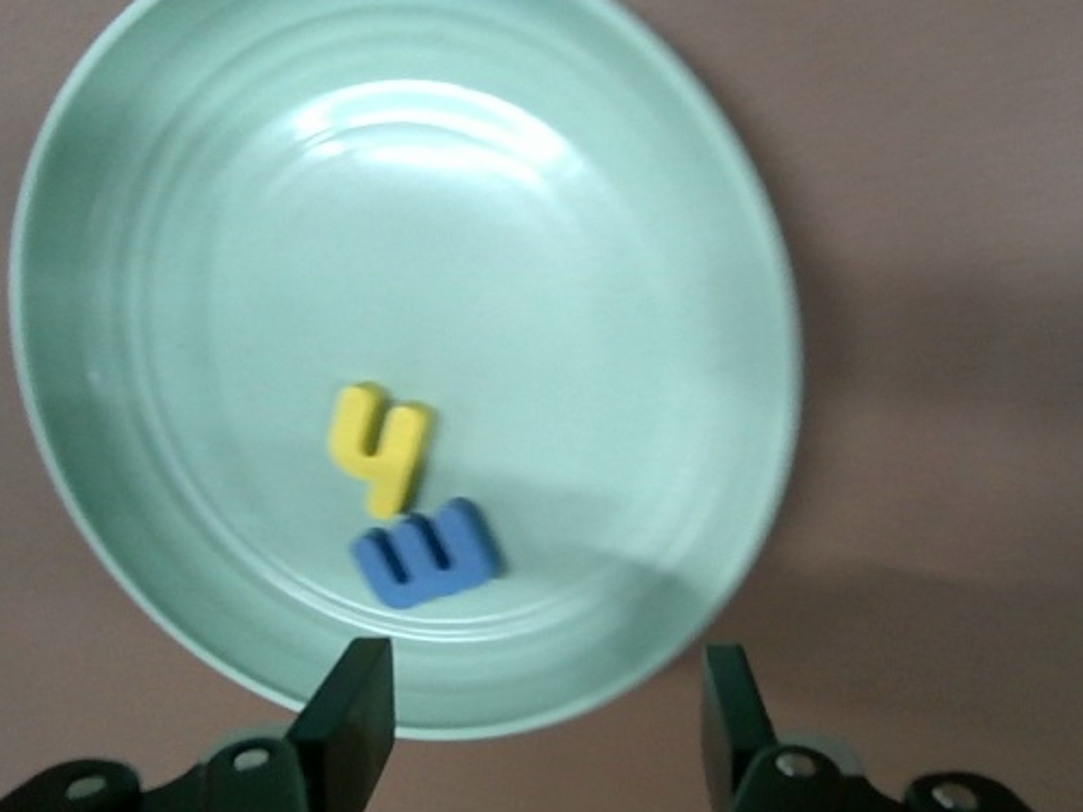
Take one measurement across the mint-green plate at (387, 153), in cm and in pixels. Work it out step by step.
Physical size ≈ 19.7 cm
Edges: (15, 226), (795, 424)
Size in the image = sqrt((795 - 15)^2 + (424 - 226)^2) = 805 px
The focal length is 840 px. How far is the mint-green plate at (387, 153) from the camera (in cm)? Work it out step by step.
Distance = focal length * physical size / size in the image = 840 * 19.7 / 805 = 20.6 cm
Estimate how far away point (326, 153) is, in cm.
21.6
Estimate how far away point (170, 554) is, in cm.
23.8
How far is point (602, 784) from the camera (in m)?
0.250
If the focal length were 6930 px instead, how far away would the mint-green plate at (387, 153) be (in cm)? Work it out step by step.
Distance = focal length * physical size / size in the image = 6930 * 19.7 / 805 = 169.6 cm
